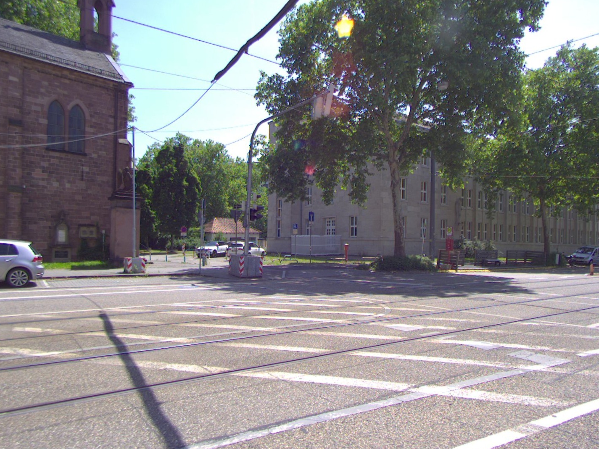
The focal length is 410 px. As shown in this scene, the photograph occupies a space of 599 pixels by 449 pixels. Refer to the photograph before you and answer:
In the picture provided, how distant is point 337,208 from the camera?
42517 mm

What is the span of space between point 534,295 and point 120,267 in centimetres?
1542

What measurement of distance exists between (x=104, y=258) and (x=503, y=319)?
1986cm

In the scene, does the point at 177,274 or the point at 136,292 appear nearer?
the point at 136,292

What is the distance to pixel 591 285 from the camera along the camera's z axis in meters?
15.3

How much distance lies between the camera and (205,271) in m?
18.4

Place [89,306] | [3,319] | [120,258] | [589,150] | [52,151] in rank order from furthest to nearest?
[589,150], [52,151], [120,258], [89,306], [3,319]

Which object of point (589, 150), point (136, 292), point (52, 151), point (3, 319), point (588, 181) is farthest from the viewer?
point (588, 181)

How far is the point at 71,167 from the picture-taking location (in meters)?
20.9

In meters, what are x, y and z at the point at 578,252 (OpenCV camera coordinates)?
(26.48, 2.61, 40.20)

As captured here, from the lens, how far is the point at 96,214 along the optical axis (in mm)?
21733

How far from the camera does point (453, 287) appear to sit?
1372 centimetres

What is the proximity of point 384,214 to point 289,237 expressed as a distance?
397 inches

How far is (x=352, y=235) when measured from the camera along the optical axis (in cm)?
4047

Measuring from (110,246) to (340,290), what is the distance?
41.3 ft

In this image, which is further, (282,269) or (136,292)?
(282,269)

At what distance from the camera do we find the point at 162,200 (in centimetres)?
4994

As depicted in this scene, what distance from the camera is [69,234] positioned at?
2078 centimetres

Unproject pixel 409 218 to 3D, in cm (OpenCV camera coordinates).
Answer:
(1063, -56, 4060)

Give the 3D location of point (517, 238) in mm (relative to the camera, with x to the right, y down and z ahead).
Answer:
(27479, 1750, 53094)

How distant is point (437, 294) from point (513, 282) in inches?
225

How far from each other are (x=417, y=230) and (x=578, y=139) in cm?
1468

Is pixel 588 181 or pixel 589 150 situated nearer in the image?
pixel 589 150
